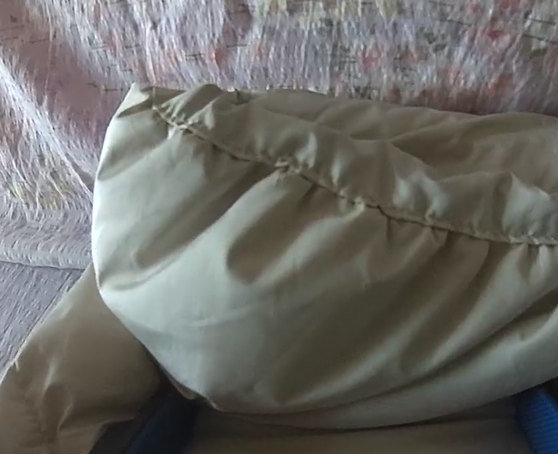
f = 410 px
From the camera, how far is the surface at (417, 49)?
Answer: Approximately 10.6 cm.
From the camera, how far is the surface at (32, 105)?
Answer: Approximately 16.3 cm.
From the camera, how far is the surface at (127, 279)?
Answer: Approximately 9.0 cm.
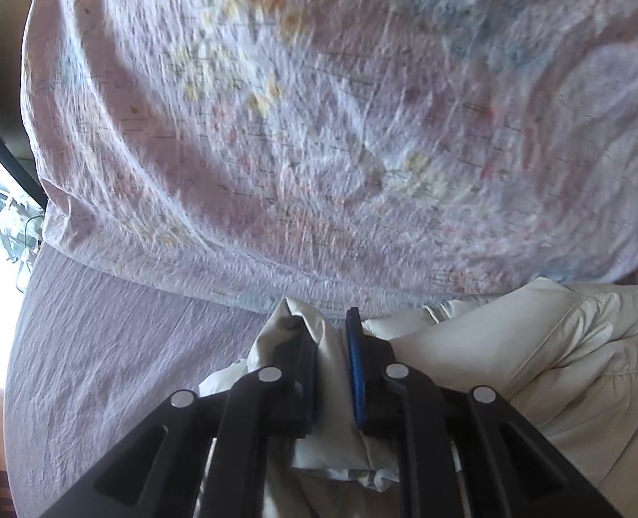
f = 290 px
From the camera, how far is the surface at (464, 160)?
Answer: Approximately 9.1 cm.
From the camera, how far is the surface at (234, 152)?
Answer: Approximately 12.0 cm.
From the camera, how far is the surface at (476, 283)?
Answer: Approximately 15.0 cm.
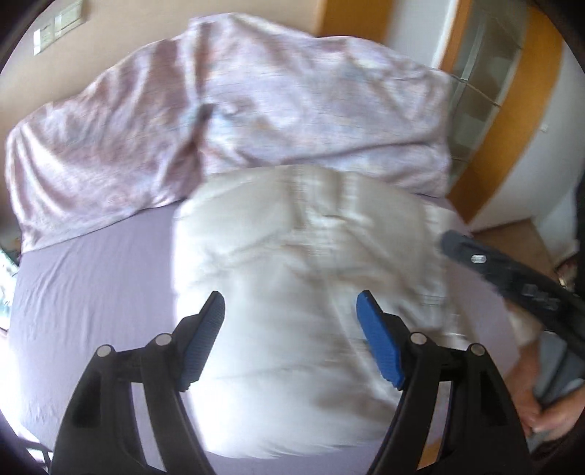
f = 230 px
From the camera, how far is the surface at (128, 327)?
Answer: Approximately 24.3 cm.
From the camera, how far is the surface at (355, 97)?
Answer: Approximately 32.6 cm.
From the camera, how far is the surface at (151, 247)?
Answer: Approximately 33.0 cm.
